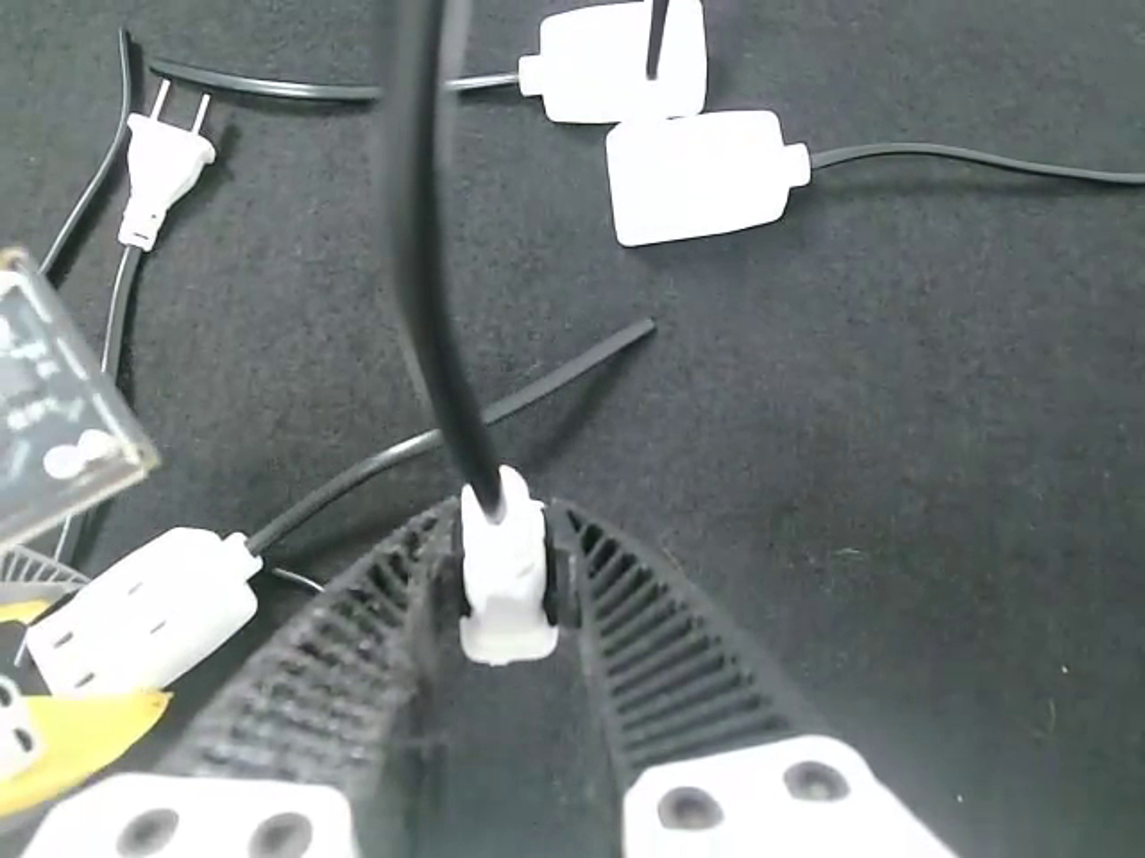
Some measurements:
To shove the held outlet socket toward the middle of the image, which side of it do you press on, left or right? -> left
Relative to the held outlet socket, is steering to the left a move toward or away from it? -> toward
